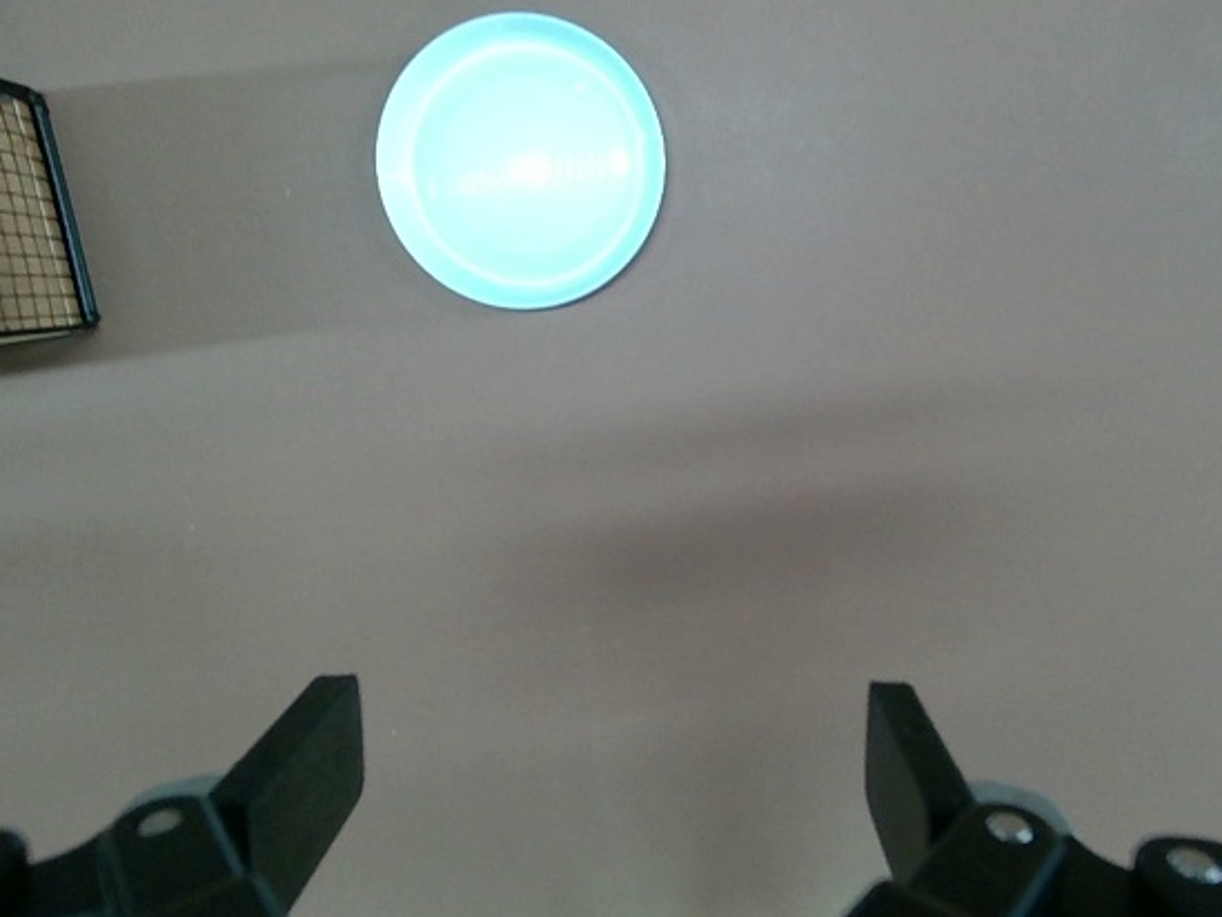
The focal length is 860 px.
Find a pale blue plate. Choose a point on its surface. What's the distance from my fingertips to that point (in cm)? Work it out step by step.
Where the fingertips would meet: pixel (623, 704), depth ≈ 16.4 cm
Pale blue plate: pixel (519, 132), depth ≈ 56.3 cm
Forward = object depth - fingertip depth = 56.3 - 16.4 = 39.9 cm
Right of the fingertips ≈ -9.4 cm
Down from the fingertips ≈ -22.9 cm
Straight-line distance = √(forward² + right² + down²) = √(39.9² + (-9.4)² + (-22.9)²) = 47.0 cm
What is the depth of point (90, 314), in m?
0.579
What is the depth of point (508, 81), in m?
0.557
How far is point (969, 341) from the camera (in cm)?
59.0
